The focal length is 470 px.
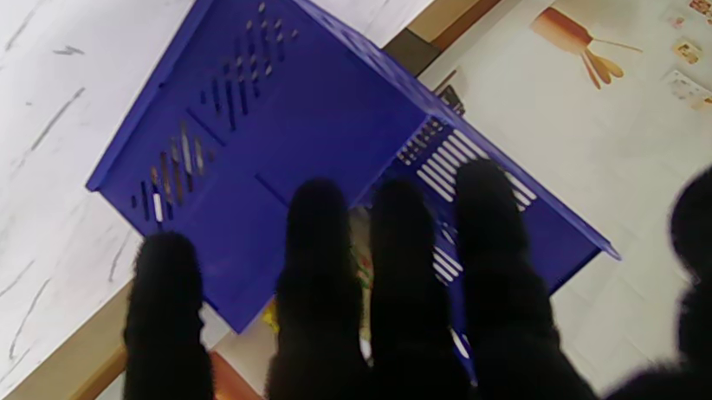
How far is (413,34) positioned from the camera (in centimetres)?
63.6

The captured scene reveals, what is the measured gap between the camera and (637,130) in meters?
0.625

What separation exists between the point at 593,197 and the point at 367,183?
19.20 inches

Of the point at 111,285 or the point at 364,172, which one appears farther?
the point at 111,285

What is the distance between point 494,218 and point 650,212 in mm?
606

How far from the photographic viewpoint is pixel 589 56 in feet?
2.119

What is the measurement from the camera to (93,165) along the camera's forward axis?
0.907ft

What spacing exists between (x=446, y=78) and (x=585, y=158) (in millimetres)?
214

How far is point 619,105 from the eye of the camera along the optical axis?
63.2 cm

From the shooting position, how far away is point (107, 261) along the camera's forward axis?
383 millimetres

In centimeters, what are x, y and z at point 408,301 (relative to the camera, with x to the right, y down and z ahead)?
(1.2, 2.3, 10.9)

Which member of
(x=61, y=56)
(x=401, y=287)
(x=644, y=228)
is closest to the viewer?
(x=401, y=287)

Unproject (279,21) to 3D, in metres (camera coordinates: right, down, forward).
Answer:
(-0.037, -0.087, 0.230)

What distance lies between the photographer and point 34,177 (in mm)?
244

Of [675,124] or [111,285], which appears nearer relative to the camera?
[111,285]

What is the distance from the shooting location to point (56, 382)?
22.61 inches

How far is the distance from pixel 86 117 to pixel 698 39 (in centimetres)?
75.5

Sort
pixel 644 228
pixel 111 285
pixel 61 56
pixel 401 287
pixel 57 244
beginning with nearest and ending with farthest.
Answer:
pixel 401 287 → pixel 61 56 → pixel 57 244 → pixel 111 285 → pixel 644 228

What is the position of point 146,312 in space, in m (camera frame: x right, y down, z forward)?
(-0.046, 0.025, 0.104)

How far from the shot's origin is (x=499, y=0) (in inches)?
26.20

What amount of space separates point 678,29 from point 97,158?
738 mm

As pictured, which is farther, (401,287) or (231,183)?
(231,183)

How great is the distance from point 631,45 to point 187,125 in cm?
63.9
